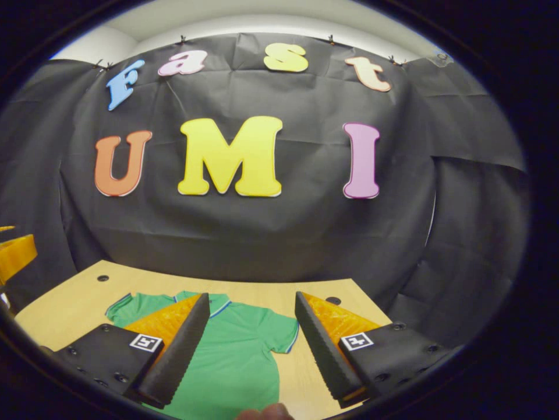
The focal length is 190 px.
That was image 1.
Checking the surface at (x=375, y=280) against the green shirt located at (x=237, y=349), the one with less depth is the green shirt located at (x=237, y=349).
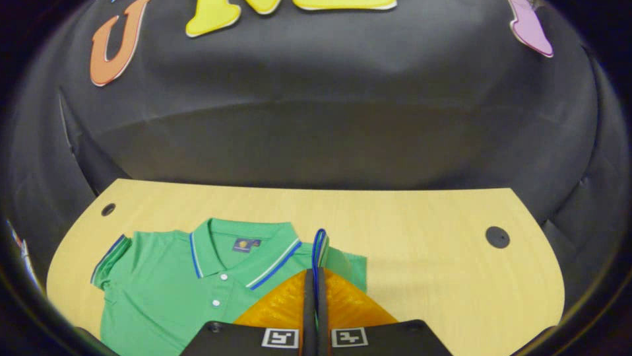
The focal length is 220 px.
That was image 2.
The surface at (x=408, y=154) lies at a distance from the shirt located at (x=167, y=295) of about 45.1 centimetres.
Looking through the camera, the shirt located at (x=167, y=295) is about 19.1 centimetres away.
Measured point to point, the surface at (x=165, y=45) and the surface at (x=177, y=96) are 13.1 centimetres apart.
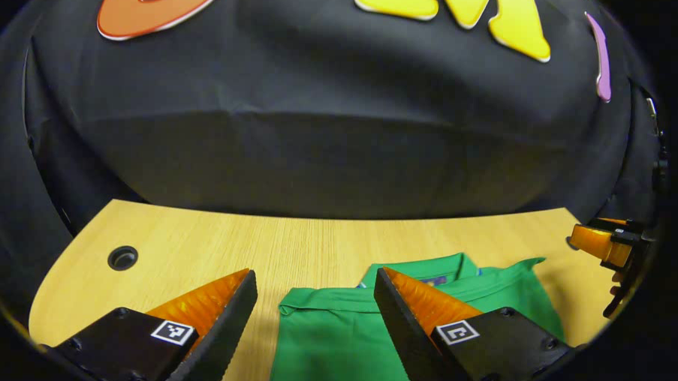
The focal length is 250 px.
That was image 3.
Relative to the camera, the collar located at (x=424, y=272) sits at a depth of 28.1 centimetres.
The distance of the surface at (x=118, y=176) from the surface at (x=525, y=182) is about 76.3 centimetres.
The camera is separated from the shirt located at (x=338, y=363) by 17.1 centimetres.
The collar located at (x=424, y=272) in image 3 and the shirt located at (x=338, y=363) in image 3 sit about 16.8 centimetres from each other.
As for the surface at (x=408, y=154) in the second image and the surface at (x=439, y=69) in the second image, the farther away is the surface at (x=408, y=154) in the second image.
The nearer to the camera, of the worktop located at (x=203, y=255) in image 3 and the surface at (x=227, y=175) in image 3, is the worktop located at (x=203, y=255) in image 3.
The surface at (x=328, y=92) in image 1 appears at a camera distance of 59.8 centimetres.
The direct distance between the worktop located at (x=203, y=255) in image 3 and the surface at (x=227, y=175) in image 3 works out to 13.5 centimetres.
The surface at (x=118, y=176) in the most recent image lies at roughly 29.5 centimetres from the camera.
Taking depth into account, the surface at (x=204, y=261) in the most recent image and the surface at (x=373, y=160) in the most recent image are 27.5 centimetres apart.
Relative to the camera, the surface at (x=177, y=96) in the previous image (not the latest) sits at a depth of 30.8 centimetres.
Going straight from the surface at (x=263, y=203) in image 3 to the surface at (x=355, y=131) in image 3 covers 18.6 centimetres.
